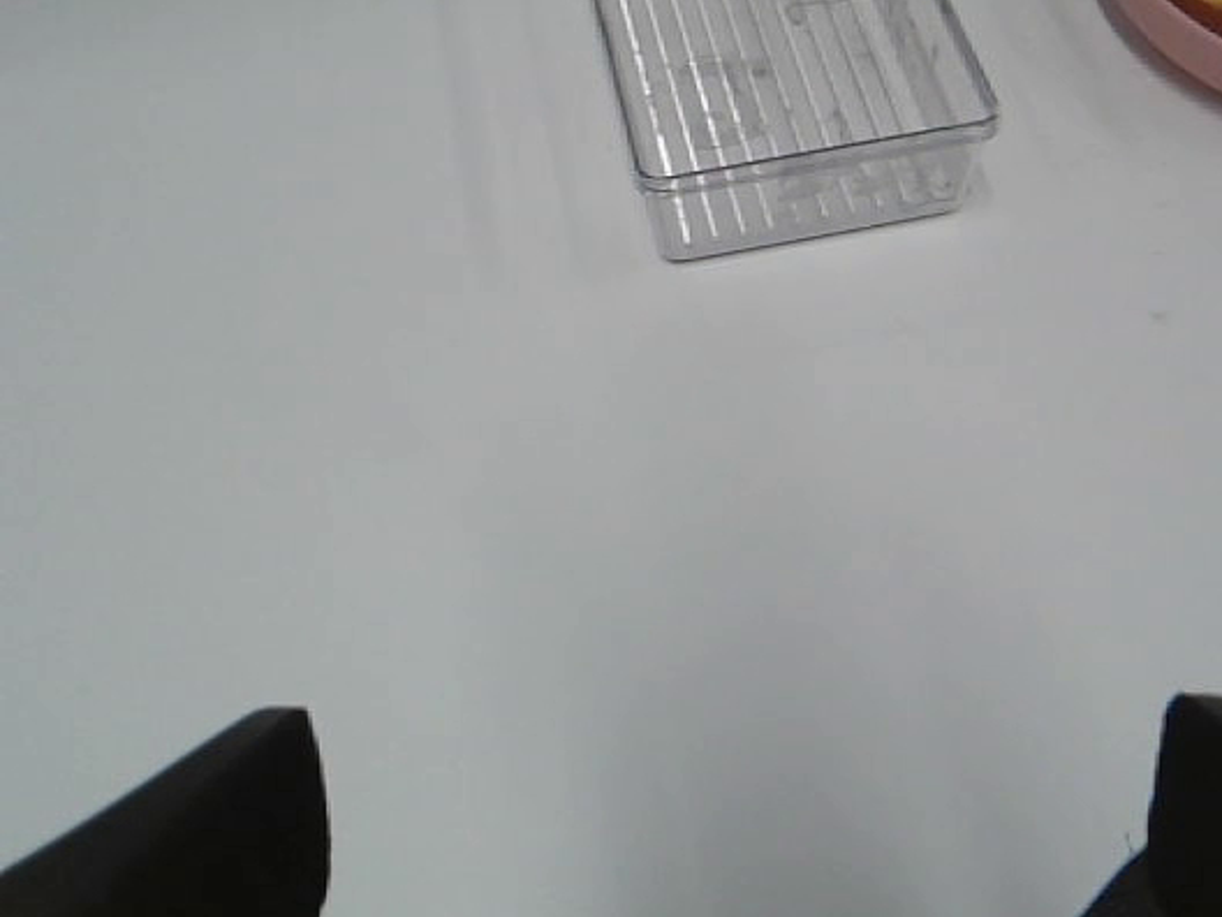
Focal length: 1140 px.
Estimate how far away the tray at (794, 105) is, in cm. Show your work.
Actual span ≈ 14.3 cm
Edge pixels: (626, 121), (975, 56)
Span in pixels = √((975 − 626)² + (121 − 56)²) = 355 px
Depth = focal length × actual span / span in pixels = 1140 × 14.3 / 355 = 45.9 cm
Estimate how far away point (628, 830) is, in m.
0.33
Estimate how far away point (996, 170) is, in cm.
45.9
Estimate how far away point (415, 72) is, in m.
0.49
